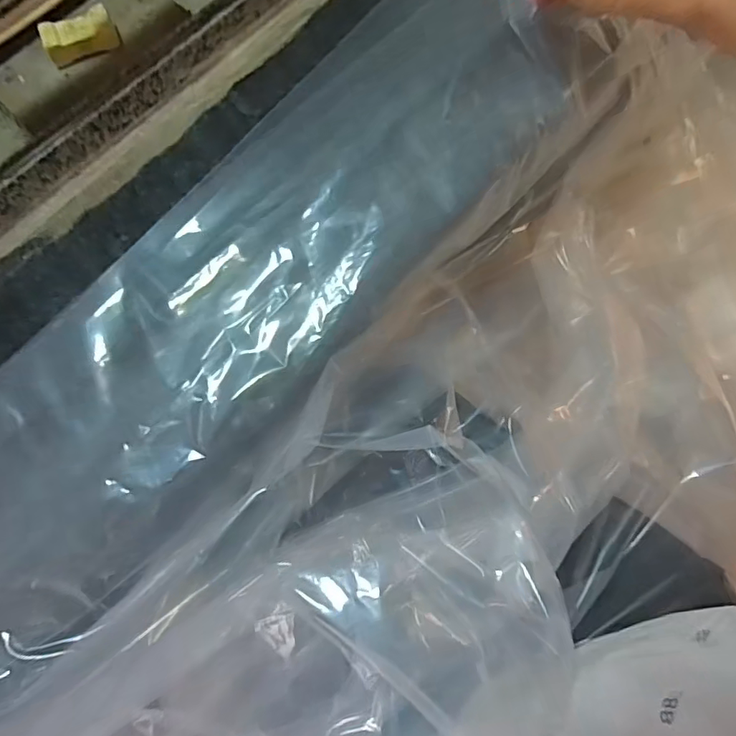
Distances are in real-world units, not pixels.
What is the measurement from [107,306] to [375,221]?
18.7cm

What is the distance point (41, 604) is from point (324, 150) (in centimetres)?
33.8

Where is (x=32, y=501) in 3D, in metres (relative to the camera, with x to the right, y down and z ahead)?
(-0.200, 0.079, 0.298)

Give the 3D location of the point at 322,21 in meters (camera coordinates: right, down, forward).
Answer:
(-0.035, -0.271, 0.389)

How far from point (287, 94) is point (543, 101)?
7.38 inches

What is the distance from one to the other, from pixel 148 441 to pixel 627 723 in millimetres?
296

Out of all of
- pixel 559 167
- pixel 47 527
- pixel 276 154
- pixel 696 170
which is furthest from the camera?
pixel 696 170

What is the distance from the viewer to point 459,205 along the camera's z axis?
13.72 inches

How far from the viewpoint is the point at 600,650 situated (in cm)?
30.9

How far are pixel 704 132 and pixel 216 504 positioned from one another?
74.2cm

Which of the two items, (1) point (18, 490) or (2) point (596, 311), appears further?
(2) point (596, 311)

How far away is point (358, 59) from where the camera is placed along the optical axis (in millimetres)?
379

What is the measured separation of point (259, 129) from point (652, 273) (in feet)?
1.81

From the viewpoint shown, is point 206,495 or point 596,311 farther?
point 596,311

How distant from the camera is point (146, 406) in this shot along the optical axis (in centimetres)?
31.3

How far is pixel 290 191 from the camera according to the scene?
351mm

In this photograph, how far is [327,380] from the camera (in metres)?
0.33

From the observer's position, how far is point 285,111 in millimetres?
367

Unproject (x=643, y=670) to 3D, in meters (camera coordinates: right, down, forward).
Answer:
(0.149, 0.164, 0.273)

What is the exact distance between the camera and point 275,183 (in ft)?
1.16

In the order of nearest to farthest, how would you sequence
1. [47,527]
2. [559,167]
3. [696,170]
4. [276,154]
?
[47,527], [276,154], [559,167], [696,170]

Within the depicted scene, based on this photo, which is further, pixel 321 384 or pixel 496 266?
pixel 496 266

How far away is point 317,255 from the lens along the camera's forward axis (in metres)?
0.33
